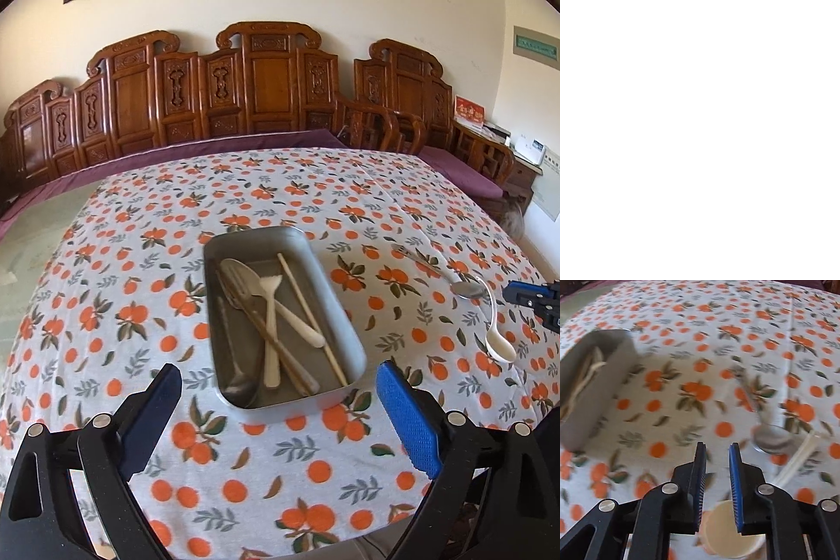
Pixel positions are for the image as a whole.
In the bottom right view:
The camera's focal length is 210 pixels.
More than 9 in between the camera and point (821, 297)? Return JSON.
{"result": true}
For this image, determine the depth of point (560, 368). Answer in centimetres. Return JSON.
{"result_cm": 29.1}
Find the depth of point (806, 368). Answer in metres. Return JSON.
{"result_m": 0.279}
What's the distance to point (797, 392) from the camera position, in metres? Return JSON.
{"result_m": 0.255}
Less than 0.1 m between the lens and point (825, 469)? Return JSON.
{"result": false}
